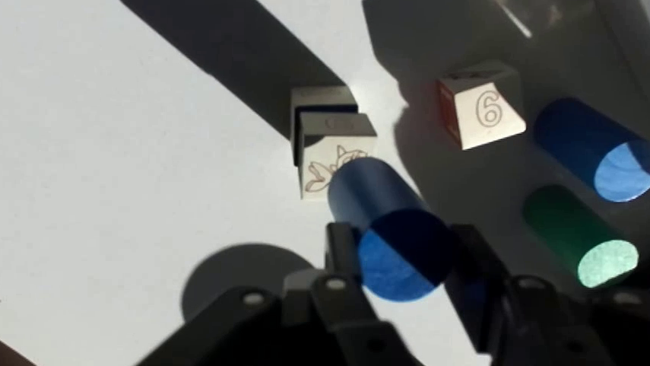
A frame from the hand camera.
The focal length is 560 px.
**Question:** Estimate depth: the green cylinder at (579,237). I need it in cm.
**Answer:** 27.2 cm

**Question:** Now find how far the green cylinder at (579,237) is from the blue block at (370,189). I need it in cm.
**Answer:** 14.1 cm

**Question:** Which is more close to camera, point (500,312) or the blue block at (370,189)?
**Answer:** Point (500,312)

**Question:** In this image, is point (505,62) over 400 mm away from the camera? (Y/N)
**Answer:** N

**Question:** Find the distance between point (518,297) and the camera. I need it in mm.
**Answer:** 123 mm

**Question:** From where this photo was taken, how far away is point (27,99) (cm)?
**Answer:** 26.3 cm

